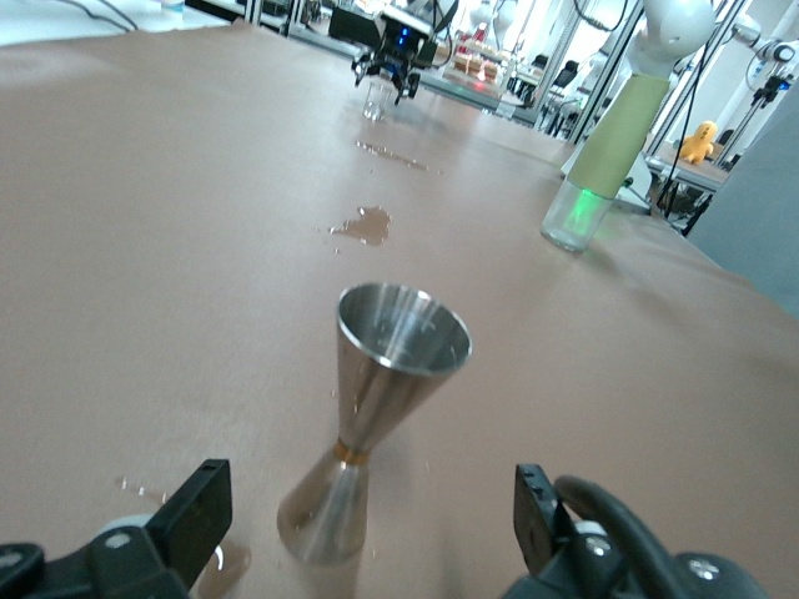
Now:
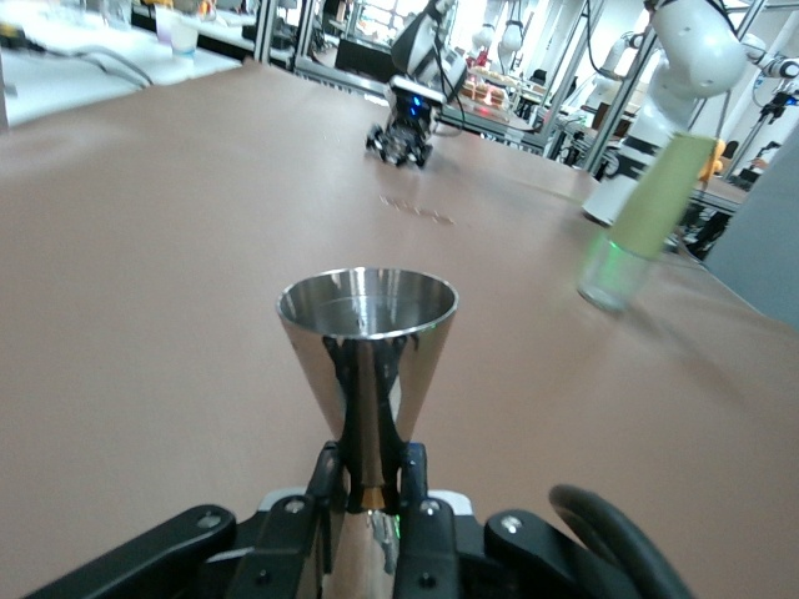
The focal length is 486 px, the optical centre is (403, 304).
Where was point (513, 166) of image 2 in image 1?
[498, 132]
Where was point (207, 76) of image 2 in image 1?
[195, 30]
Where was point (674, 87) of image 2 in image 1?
[649, 49]
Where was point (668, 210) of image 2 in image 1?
[624, 150]
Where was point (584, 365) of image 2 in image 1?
[535, 285]
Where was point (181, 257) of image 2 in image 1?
[155, 167]
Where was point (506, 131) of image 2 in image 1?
[498, 106]
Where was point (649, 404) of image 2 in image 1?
[591, 320]
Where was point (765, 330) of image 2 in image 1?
[723, 281]
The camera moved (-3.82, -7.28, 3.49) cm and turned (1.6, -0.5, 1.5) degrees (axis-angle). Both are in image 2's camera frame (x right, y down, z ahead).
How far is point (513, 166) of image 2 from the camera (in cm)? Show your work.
Match in image 1: (498, 132)
Lens distortion: small
Without the rotation = (498, 132) rotated by (-1.6, 0.5, -1.5) degrees = (497, 144)
Disparity in y = 144 − 166 = -22 px
Pixels from centre = 144 − 304 = -160 px
Depth = (focal length × move down − pixels from centre × move ahead) ÷ disparity = (486 × (-7.28) − (-160) × 3.49) ÷ (-22) = (-3538.08 − (-558.4)) ÷ (-22) = -2979.68 ÷ (-22) = 135.4 cm
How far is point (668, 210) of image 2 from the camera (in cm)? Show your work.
Match in image 1: (624, 150)
Lens distortion: small
Without the rotation = (624, 150) rotated by (-1.6, 0.5, -1.5) degrees = (623, 158)
Disparity in y = 158 − 210 = -52 px
Pixels from centre = 158 − 304 = -146 px
Depth = (focal length × move down − pixels from centre × move ahead) ÷ disparity = (486 × (-7.28) − (-146) × 3.49) ÷ (-52) = (-3538.08 − (-509.54)) ÷ (-52) = -3028.54 ÷ (-52) = 58.2 cm
